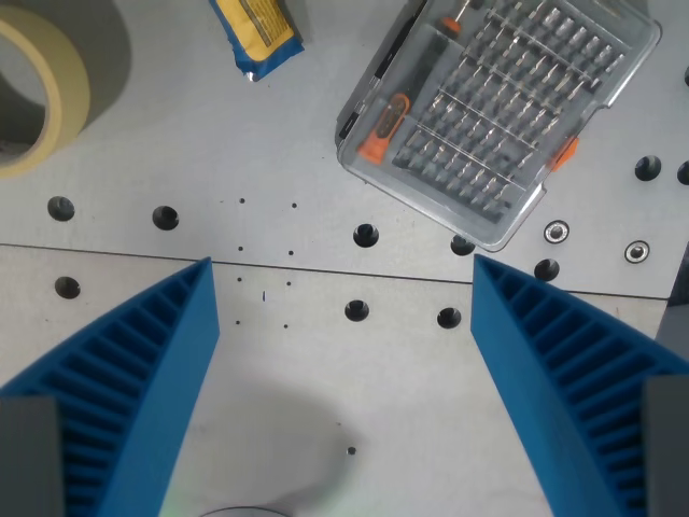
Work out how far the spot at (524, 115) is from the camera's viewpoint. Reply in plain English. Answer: Roughly 410 millimetres from the viewpoint.
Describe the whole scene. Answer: A pair of blue ribbed gripper fingers reaches over a light grey surface with round holes in it. A clear case holding an orange-and-black screwdriver and rows of bits lies at the top right. A roll of tape is at the left edge, and a yellow and blue packet is near the top.
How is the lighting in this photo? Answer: The scene is evenly lit overall, with some soft shadows on the surface.
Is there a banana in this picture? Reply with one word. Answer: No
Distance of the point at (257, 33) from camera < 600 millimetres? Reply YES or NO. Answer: YES
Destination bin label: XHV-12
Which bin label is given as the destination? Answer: The destination bin label is XHV-12.
